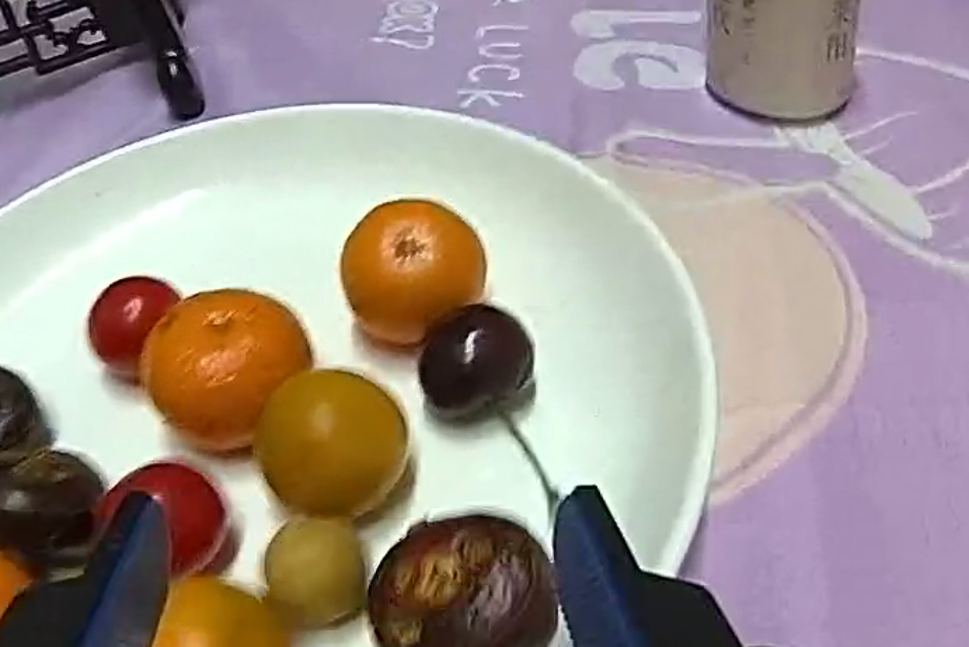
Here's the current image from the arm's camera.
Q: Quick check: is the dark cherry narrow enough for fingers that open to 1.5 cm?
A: no
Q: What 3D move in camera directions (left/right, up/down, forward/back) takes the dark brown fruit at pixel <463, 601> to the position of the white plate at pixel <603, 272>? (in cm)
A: right: 4.7, up: 6.5, forward: 7.4
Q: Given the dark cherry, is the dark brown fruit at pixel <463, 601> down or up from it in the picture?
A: down
